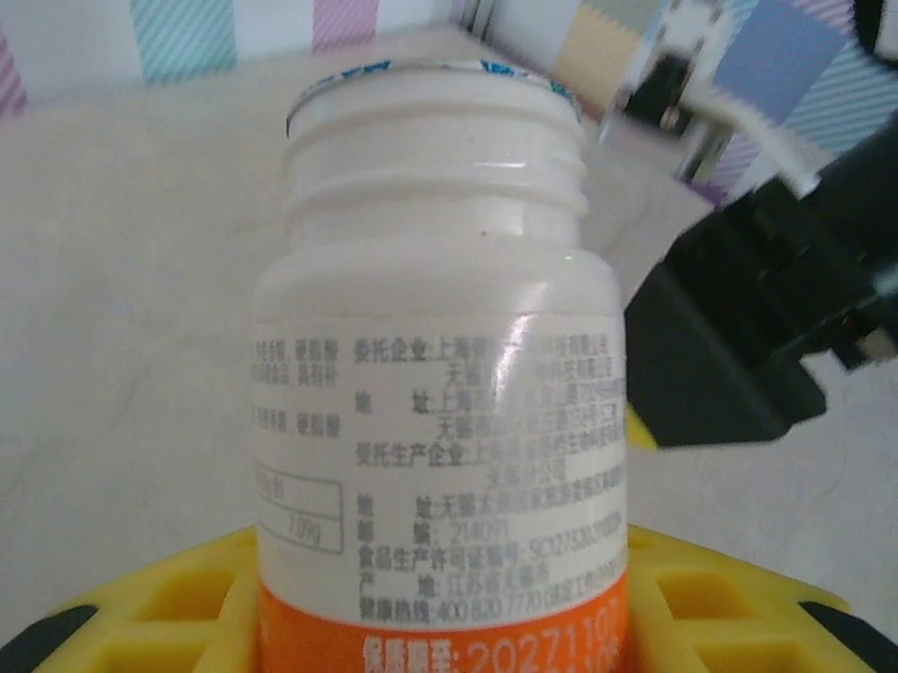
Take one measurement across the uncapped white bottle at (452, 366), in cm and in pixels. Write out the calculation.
True span ~ 4.3 cm
Endpoints: (250, 366), (625, 366)
Span in the image = 625 - 250 = 375 px
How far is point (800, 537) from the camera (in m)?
0.341
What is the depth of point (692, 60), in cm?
17.9
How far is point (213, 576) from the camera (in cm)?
7.0
